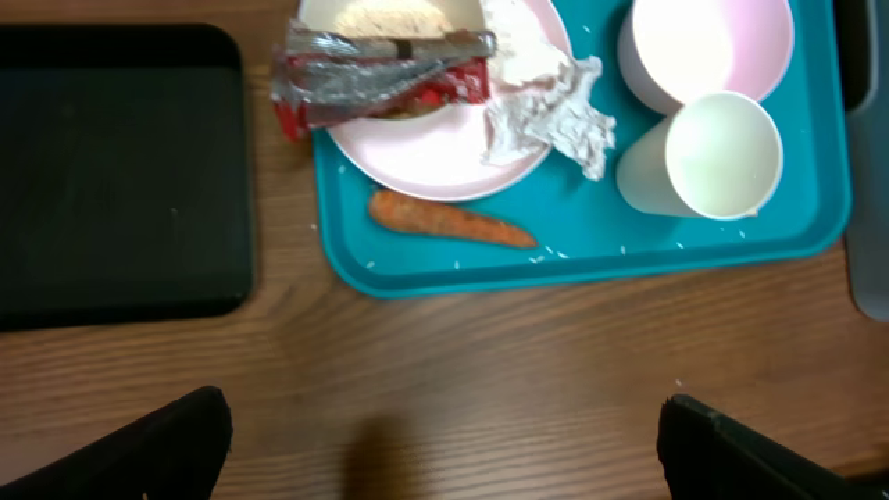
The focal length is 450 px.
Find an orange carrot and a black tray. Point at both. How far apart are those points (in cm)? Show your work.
Orange carrot: at (452, 221), depth ≈ 31.3 cm
Black tray: at (120, 165), depth ≈ 30.9 cm
Difference across the image ≈ 23.3 cm
Depth difference = 31.3 - 30.9 = 0.4 cm
Straight-line distance = √(difference across the image² + depth difference²) = √(23.3² + 0.4²) = 23.3 cm
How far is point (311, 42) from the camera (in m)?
0.222
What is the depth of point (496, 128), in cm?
32.5
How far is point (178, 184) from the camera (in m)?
0.313
